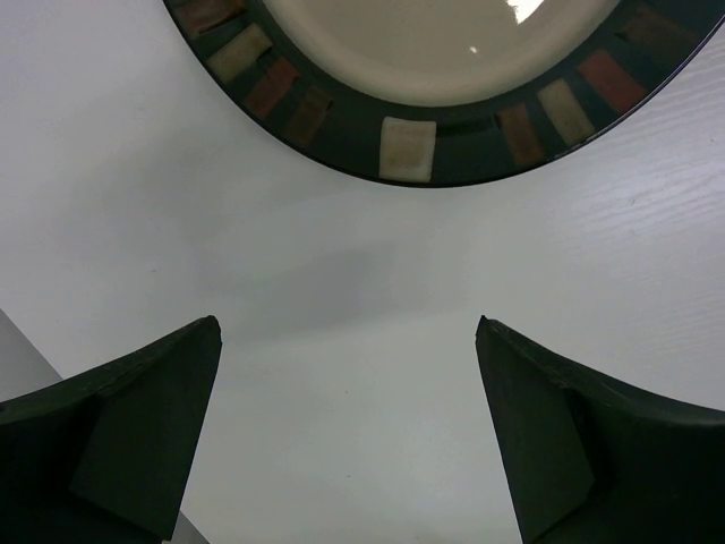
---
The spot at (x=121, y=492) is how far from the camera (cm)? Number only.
9.0
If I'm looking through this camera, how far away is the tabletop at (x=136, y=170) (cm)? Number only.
23.5
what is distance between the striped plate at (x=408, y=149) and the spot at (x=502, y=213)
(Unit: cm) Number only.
6.1
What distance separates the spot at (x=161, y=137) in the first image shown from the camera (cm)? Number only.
22.4
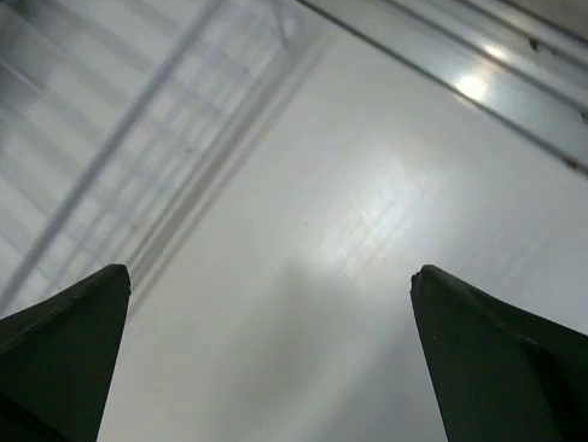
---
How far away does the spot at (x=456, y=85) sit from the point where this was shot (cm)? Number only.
27.9
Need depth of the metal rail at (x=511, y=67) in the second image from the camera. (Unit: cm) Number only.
27.6
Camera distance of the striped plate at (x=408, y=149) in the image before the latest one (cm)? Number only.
19.4
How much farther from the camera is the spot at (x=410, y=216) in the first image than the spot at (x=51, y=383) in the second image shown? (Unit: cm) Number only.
13.3
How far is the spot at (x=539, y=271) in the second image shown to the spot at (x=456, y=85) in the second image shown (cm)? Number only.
11.4
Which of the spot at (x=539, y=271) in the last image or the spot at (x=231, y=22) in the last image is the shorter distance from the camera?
spot at (x=539, y=271) in the last image
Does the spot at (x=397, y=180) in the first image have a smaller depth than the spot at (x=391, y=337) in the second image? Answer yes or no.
yes
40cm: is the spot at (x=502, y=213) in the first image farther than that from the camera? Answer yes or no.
no
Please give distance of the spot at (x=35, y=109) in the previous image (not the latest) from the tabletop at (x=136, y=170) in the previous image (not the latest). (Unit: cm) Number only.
5.6
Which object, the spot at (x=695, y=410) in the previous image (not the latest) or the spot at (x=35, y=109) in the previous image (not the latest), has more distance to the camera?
spot at (x=35, y=109) in the previous image (not the latest)
